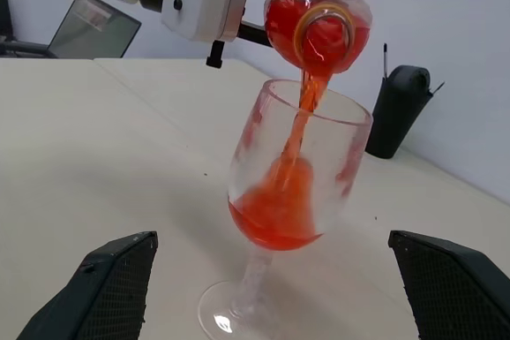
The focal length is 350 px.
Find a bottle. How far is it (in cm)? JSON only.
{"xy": [319, 34], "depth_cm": 18.2}
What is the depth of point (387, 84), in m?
0.553
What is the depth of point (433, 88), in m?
0.598
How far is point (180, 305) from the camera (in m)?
0.268
